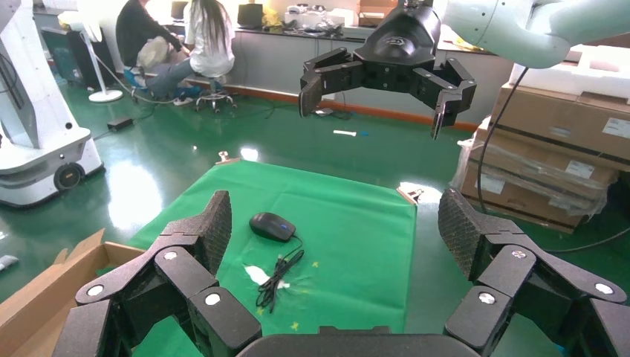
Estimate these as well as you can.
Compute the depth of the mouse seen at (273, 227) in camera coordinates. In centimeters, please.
Around 68.4 cm.

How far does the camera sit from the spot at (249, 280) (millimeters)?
The camera is 603 mm from the spot at (249, 280).

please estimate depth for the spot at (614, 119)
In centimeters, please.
The depth is 123.5 cm.

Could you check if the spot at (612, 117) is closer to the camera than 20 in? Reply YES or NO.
NO

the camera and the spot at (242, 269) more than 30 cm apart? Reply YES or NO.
YES

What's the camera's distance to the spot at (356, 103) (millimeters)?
3101 mm from the camera.

